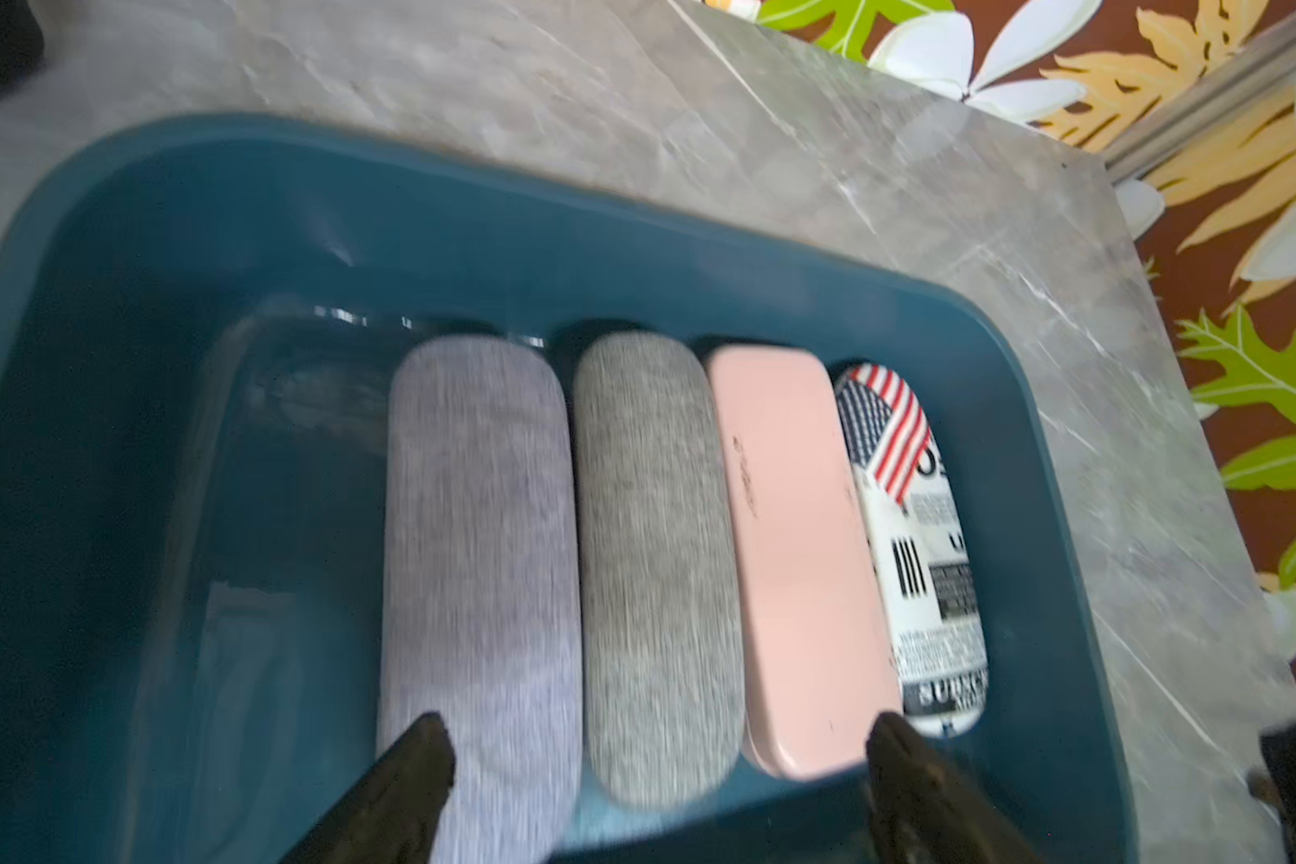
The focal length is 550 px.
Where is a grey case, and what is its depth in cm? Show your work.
Position in the image: (658, 562)
Endpoints: (582, 572), (735, 566)
Size in the image = sqrt((735 - 582)^2 + (572 - 566)^2) = 153 px
Real size: about 5.8 cm
Distance = focal length * real size / size in the image = 550 * 5.8 / 153 = 20.8 cm
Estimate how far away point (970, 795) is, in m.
0.074
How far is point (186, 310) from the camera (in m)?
0.170
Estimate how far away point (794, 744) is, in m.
0.200
